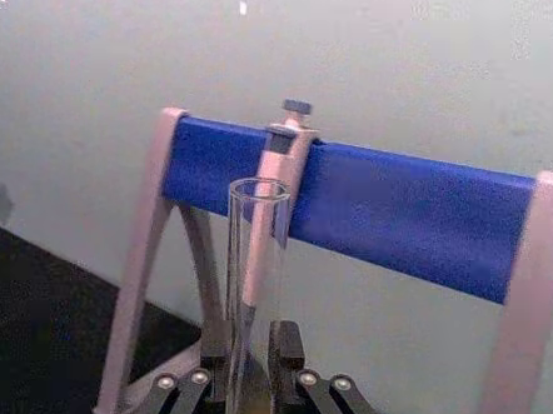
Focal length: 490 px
**Question:** How far into the scene is the point at <118, 370>, counting from the camera? Give it in cm. Number only.
**Answer:** 41.5

**Question:** How far into the scene is the point at <90, 84>, counting from the camera? Give it in cm. Number only.
**Answer:** 60.3

**Question:** How far into the scene is the point at <322, 209>, counting from the camera? Give it in cm. Number only.
**Answer:** 32.5

